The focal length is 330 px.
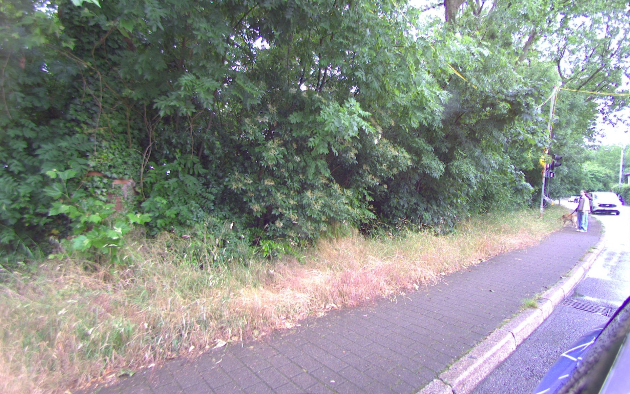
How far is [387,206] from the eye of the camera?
27.1 ft

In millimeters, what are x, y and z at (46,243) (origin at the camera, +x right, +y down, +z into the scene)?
(-2901, 524, 3568)

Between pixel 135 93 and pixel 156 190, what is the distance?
1.20 m

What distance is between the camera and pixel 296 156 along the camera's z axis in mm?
4914

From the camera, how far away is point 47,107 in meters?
3.83

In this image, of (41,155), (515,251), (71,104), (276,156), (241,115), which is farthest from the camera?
(515,251)

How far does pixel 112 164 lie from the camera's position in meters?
3.93

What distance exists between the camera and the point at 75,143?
376cm

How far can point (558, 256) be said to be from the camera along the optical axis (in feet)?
23.9

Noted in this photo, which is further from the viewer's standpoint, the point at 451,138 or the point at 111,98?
the point at 451,138

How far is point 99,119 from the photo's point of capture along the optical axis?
383 centimetres

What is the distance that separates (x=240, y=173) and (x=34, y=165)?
2360 millimetres

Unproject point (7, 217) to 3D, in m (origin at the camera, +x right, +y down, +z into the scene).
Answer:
(-3.03, 0.23, 3.25)

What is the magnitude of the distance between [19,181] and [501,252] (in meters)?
8.52

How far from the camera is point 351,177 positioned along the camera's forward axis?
20.4 feet

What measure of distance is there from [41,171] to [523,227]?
11.2m

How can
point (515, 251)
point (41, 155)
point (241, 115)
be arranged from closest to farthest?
1. point (41, 155)
2. point (241, 115)
3. point (515, 251)

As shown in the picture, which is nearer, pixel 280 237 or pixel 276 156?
pixel 276 156

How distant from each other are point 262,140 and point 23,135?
8.77 ft

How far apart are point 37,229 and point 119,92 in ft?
5.84

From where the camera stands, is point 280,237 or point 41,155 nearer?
point 41,155

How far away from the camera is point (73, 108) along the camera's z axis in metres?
3.75

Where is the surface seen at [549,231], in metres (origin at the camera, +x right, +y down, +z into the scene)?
(8.35, 1.28, 11.38)
